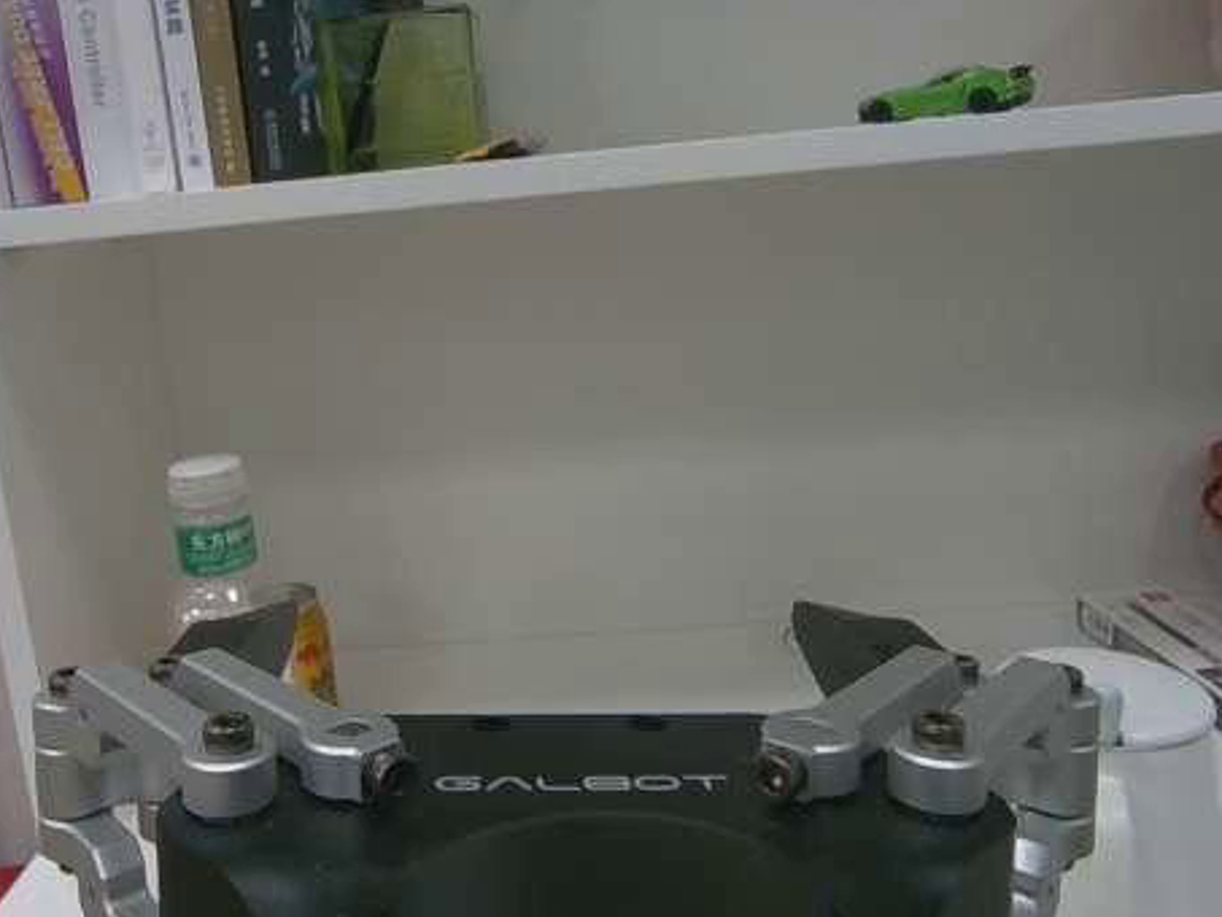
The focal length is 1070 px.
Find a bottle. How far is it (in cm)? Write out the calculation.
Location: (400, 87)
Endpoints: (322, 72), (475, 54)
Size in pixels = sqrt((475 - 322)^2 + (72 - 54)^2) = 154 px
Real size: about 8.8 cm
Depth = focal length * real size / size in pixels = 1070 * 8.8 / 154 = 61.1 cm
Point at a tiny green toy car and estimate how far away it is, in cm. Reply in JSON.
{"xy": [953, 93], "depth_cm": 51.7}
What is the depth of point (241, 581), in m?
0.571
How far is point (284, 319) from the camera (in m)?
0.760
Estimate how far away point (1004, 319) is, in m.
0.728
